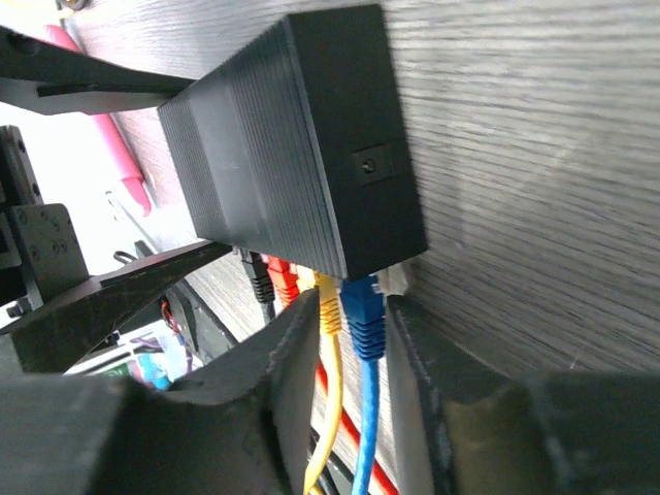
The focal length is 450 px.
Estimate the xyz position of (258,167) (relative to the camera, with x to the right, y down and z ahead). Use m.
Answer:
(-0.022, -0.025, 0.141)

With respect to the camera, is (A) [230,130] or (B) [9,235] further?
(B) [9,235]

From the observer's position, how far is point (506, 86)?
9.0cm

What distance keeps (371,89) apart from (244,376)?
0.241ft

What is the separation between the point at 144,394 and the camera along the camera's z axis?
0.037 metres

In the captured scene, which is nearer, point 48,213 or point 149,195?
point 48,213

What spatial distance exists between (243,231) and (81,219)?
0.702 m

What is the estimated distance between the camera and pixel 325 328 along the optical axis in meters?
0.156

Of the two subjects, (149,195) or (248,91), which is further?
(149,195)

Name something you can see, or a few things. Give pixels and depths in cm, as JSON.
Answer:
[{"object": "blue plug", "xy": [364, 310], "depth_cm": 13.6}]

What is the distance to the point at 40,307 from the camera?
164mm

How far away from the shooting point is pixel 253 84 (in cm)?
12.5

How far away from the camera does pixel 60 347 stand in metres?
0.155

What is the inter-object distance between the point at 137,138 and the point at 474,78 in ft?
1.248

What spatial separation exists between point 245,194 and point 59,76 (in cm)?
8.3

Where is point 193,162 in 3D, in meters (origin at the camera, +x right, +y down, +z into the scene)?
(-0.059, -0.037, 0.197)

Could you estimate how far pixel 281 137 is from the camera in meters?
0.121

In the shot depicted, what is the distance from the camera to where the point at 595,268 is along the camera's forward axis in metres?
0.086
